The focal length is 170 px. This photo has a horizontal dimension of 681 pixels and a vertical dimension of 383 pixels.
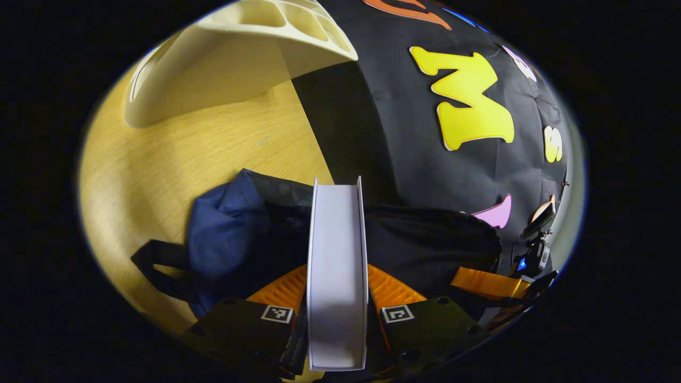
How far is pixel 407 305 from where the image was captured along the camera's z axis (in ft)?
0.212

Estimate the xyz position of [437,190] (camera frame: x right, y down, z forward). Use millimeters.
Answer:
(268, -16, 420)

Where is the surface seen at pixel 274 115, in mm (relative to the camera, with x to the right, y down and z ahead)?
(-129, -178, 281)

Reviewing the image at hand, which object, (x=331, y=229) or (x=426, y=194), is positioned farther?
(x=426, y=194)

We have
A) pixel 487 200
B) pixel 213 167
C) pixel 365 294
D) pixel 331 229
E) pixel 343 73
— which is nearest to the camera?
pixel 365 294

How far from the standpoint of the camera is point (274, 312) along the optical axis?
59 mm

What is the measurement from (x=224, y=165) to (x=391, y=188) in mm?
383

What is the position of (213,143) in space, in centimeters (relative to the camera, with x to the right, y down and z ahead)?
(-16.3, -7.6, 16.3)

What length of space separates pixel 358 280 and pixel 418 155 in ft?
1.226

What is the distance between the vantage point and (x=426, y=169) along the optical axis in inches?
15.41

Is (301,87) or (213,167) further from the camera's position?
(301,87)

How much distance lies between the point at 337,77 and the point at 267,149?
245 mm

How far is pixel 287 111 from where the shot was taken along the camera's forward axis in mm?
314

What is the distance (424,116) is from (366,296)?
1.319ft

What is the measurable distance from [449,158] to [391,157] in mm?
161

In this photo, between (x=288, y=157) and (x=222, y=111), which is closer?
(x=222, y=111)

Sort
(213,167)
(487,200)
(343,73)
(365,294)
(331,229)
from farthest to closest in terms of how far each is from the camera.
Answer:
(487,200) → (343,73) → (213,167) → (331,229) → (365,294)

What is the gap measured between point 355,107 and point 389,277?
0.373m

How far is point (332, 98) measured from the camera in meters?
0.330

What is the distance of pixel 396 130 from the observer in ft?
1.142

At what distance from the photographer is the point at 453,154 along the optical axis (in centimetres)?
36.1

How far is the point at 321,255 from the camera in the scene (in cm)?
10.7

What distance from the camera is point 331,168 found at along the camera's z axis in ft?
1.454
